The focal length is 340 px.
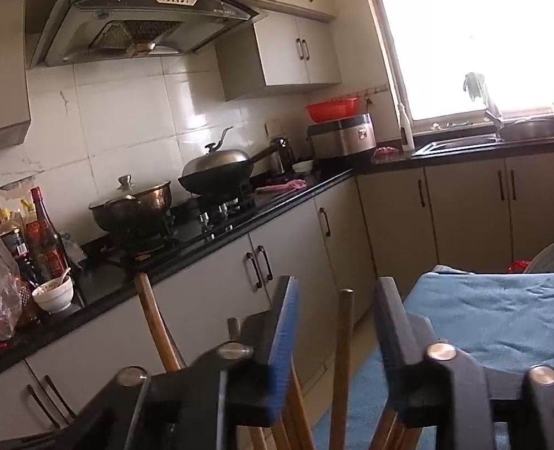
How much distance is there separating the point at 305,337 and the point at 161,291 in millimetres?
666

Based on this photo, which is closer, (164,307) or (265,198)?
(164,307)

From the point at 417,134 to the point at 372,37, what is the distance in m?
0.676

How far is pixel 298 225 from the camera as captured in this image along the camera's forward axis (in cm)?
129.0

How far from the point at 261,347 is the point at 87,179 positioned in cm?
134.4

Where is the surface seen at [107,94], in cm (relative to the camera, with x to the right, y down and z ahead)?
(-73.0, -51.7, 122.4)

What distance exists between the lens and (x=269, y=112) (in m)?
1.963

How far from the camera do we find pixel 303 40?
1.738m

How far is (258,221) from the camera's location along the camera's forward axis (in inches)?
44.70

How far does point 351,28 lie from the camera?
1857 mm

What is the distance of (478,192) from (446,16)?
1.149 metres

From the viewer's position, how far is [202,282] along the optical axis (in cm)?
95.8

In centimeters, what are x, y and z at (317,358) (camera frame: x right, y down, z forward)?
(15.6, 57.1, 136.7)

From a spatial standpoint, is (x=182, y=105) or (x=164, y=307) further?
(x=182, y=105)

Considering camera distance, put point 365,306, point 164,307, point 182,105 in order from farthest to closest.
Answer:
point 365,306 → point 182,105 → point 164,307

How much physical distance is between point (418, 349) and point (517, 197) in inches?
56.46

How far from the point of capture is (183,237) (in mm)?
1065

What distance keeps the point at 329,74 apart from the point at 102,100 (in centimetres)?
134.2

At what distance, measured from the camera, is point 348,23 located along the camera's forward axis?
72.95 inches

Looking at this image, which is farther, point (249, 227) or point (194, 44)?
point (194, 44)

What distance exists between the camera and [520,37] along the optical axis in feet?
4.294

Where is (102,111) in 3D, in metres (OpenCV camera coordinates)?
(-0.736, -0.441, 1.220)

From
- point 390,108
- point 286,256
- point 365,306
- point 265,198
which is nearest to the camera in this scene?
point 286,256
